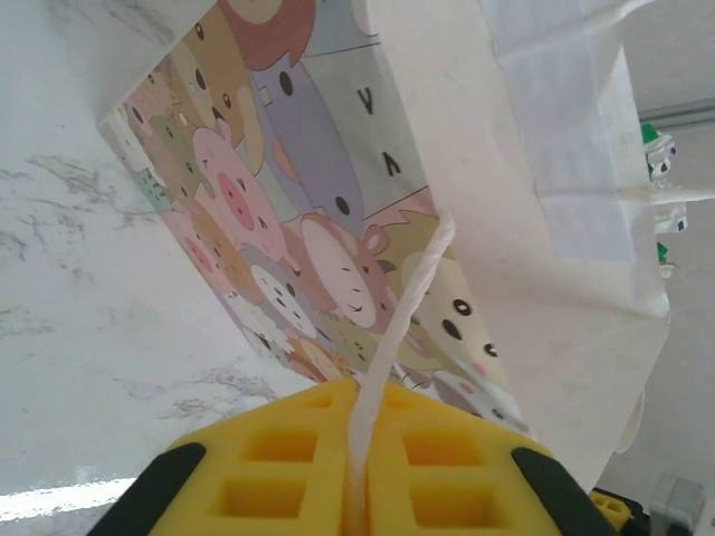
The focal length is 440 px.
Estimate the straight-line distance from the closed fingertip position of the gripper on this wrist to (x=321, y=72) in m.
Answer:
0.08

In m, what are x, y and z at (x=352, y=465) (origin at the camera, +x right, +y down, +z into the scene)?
(0.000, 0.028, 0.061)

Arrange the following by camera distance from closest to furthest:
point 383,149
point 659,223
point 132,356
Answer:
point 383,149 → point 132,356 → point 659,223

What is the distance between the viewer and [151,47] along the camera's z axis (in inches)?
11.84

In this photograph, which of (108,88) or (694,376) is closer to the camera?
(108,88)

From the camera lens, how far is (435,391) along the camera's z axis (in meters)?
0.15

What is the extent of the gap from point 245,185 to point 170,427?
0.783 feet

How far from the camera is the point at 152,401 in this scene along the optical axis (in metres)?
0.32

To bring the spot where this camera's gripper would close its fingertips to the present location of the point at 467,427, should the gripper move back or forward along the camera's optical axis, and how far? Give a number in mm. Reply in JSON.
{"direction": "back", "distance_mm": 26}

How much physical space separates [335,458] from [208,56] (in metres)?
0.13

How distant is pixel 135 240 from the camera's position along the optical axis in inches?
11.93

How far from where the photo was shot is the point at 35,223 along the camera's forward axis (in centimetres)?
26.6

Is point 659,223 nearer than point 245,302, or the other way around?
point 245,302

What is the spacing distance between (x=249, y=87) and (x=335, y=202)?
0.138 ft

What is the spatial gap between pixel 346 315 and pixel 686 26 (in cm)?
66.7

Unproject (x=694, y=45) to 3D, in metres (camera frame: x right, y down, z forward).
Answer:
(0.466, -0.305, 0.594)

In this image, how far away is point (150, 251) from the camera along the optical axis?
12.18 inches

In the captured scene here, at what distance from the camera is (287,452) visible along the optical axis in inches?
2.81

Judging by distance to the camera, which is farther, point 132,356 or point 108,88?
point 132,356

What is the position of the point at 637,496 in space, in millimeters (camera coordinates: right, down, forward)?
(479, 390, 732)

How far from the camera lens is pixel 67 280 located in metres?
0.28

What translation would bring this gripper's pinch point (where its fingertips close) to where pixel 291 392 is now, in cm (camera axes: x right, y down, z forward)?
(-6.0, 8.4, 29.9)

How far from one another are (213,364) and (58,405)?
0.343 ft

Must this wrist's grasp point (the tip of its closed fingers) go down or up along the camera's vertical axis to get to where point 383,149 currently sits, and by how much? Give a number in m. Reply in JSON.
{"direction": "up", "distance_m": 0.057}

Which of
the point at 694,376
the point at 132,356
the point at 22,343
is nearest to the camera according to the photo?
the point at 22,343

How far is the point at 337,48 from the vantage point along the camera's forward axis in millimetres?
93

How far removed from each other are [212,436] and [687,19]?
0.74 metres
